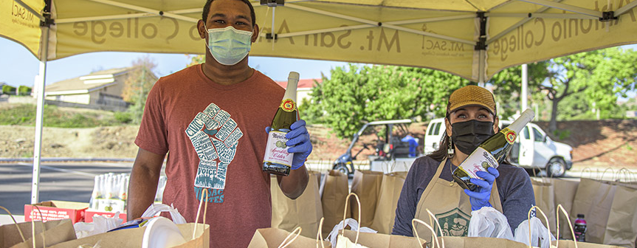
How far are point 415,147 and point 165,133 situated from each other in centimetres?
1124

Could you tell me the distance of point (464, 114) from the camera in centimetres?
223

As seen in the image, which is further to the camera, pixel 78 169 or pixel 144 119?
pixel 78 169

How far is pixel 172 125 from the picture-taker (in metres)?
1.86

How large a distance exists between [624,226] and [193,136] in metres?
4.96

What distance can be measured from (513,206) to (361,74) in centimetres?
1943

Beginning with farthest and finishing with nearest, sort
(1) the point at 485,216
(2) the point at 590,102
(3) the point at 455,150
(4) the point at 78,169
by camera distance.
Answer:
1. (2) the point at 590,102
2. (4) the point at 78,169
3. (3) the point at 455,150
4. (1) the point at 485,216

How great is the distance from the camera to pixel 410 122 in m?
14.0

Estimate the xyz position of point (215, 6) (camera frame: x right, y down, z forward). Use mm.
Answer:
(-469, -538, 1941)

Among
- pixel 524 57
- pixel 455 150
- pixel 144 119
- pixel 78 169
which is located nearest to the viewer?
pixel 144 119

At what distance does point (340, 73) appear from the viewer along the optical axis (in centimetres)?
2137

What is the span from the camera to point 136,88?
124 ft

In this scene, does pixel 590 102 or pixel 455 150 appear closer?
pixel 455 150

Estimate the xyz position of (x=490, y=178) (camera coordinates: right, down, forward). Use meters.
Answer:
(0.75, 0.24, 1.84)

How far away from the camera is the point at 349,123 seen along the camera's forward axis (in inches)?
832

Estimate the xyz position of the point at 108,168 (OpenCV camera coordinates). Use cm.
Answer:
(-936, 199, 1891)

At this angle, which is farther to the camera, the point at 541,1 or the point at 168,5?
the point at 168,5

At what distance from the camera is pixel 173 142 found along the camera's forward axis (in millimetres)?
1855

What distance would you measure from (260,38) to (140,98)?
31.6m

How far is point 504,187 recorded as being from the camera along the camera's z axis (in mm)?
2160

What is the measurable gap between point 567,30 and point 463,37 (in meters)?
1.25

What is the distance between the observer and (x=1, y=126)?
26298mm

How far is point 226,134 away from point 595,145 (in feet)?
101
